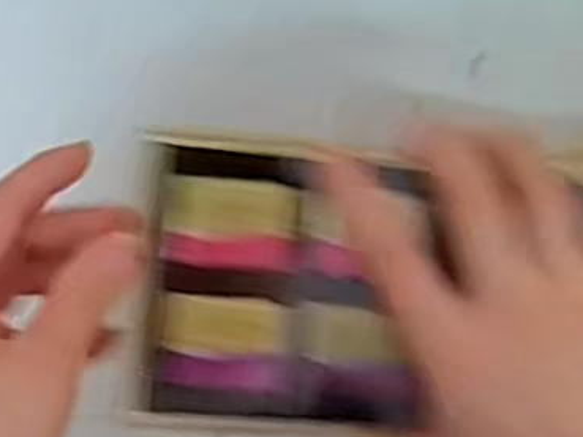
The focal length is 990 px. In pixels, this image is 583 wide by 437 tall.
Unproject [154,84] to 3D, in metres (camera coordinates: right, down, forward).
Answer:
(-0.071, -0.070, 0.508)

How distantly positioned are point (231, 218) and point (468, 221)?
0.269ft

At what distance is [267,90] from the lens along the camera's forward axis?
0.52m

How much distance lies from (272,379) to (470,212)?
8.9cm

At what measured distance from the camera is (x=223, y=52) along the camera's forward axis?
0.51 metres

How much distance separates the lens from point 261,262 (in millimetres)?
357

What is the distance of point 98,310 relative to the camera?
0.33 meters

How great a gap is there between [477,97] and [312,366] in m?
0.23

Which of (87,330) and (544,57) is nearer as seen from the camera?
(87,330)

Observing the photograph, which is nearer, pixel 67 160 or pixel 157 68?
pixel 67 160

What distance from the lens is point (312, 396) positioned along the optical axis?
34.6cm

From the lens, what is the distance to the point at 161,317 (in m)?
0.35

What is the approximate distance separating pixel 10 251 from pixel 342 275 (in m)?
0.11

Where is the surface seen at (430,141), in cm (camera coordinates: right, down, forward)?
(4.8, -2.7, 34.7)

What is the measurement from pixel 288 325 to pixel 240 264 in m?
0.03

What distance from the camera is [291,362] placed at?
1.145 ft

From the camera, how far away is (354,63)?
0.51 meters

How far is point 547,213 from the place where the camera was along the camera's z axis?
0.34 metres

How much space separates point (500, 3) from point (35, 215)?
0.935 feet

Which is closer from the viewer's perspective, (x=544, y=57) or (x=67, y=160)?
(x=67, y=160)

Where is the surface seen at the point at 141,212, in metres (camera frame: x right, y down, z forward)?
(-0.053, -0.002, 0.348)
